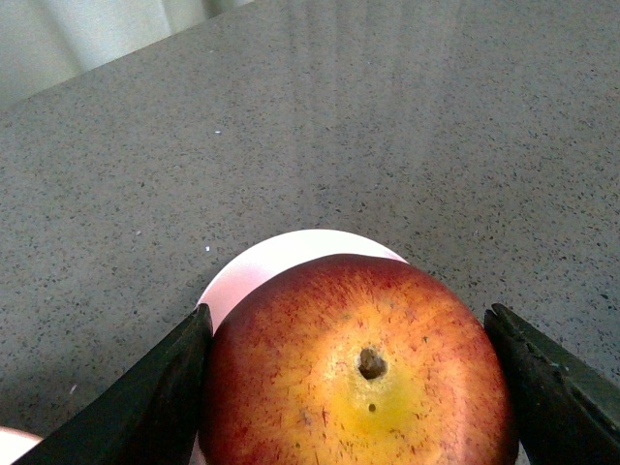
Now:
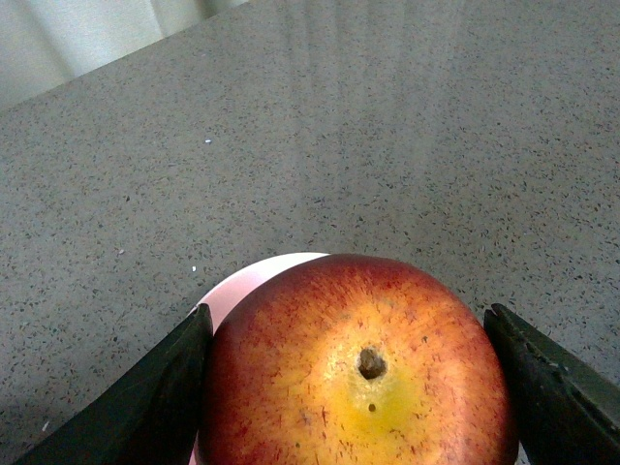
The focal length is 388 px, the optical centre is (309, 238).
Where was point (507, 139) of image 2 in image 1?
[498, 133]
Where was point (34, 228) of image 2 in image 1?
[53, 211]
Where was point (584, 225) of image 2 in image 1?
[569, 211]
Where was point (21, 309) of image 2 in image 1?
[45, 285]
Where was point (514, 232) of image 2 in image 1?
[505, 217]
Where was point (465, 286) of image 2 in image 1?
[460, 265]
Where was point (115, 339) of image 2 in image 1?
[135, 312]
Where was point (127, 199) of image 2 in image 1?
[142, 184]
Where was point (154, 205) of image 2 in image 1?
[168, 191]
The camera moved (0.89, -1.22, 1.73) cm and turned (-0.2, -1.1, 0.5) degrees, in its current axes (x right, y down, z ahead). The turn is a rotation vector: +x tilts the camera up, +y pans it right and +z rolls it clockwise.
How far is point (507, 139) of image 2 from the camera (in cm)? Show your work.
Match in image 1: (498, 133)
Lens distortion: small
Without the rotation = (498, 133) rotated by (0.2, 1.1, -0.5) degrees = (507, 129)
Shift in y = 129 - 139 = -10 px
Pixels from centre = 129 - 238 = -109 px
Depth = (focal length × move down - pixels from centre × move ahead) / shift = (388 × (-1.22) - (-109) × 1.73) / (-10) = (-473.36 - (-188.57)) / (-10) = -284.79 / (-10) = 28.5 cm
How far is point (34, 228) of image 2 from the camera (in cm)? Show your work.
Match in image 1: (53, 211)
Lens distortion: small
Without the rotation = (53, 211) rotated by (0.2, 1.1, -0.5) degrees = (63, 212)
Shift in x = 63 - 34 = 29 px
Pixels from centre = 63 - 309 = -246 px
Depth = (focal length × move right - pixels from centre × move ahead) / shift = (388 × 0.89 - (-246) × 1.73) / 29 = (345.32 - (-425.58)) / 29 = 770.9 / 29 = 26.6 cm
